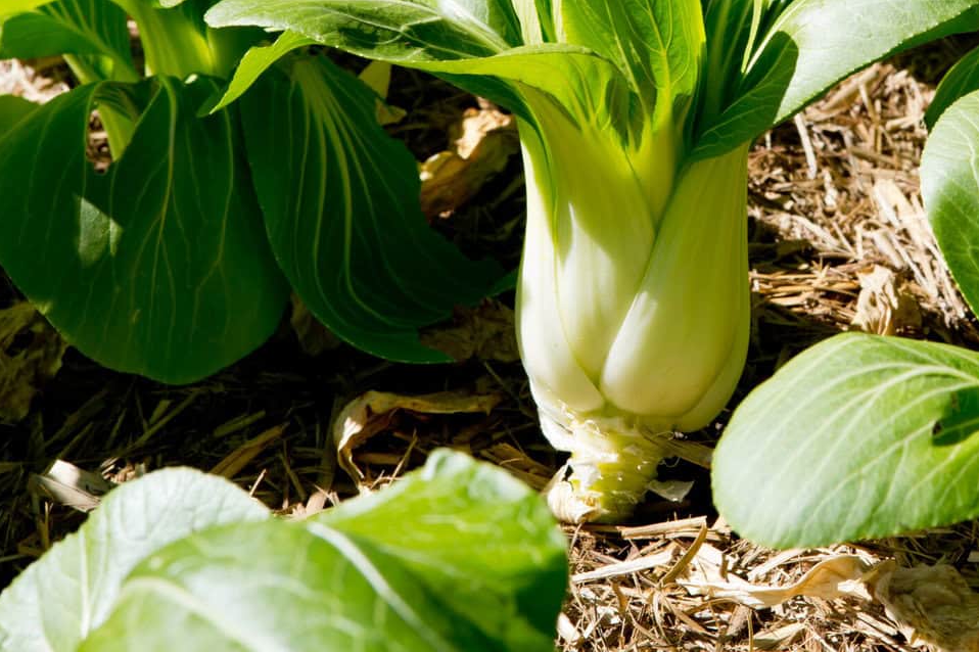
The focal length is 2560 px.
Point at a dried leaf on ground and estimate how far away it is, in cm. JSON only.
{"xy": [4, 366], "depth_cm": 82.2}
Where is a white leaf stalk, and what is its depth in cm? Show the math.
Position in the image: (628, 301)
Endpoints: (621, 513), (628, 148)
Apparent span = √((628 - 621)² + (513 - 148)²) = 365 px
True span ≈ 10.9 cm
Depth = focal length × true span / apparent span = 2560 × 10.9 / 365 = 76.4 cm
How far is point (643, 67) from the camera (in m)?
0.742
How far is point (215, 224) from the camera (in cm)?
80.0
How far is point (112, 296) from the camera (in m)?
0.785
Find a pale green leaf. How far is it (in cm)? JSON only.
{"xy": [887, 445], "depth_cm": 63.4}
